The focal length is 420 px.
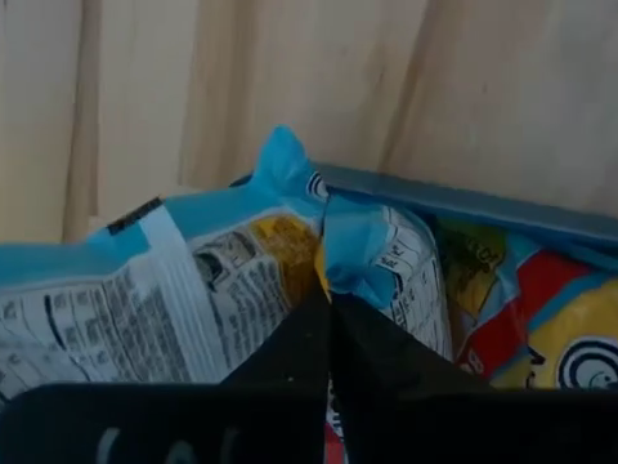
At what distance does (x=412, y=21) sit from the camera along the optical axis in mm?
168

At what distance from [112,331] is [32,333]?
0.050 ft

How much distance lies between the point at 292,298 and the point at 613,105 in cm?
15.7

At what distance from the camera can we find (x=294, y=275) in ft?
0.345

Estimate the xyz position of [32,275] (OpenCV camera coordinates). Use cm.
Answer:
(-6.0, 0.9, 8.8)

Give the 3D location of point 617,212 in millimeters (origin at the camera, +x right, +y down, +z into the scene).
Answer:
(133, -9, 183)

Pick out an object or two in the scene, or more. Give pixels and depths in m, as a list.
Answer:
- pale blue noodle packet (138, 337): 0.090 m

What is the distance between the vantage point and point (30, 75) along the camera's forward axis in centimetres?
19.2

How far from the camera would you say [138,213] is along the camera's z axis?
106 millimetres

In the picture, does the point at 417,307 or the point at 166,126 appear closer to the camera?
the point at 417,307

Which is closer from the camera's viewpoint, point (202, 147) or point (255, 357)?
point (255, 357)

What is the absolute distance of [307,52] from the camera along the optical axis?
0.176 m

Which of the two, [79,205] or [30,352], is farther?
[79,205]

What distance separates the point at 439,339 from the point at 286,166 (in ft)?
0.217

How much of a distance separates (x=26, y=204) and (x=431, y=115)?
0.208 meters

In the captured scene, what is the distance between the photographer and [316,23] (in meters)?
0.172

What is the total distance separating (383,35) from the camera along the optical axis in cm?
17.1

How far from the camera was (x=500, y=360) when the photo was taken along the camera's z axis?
0.135m
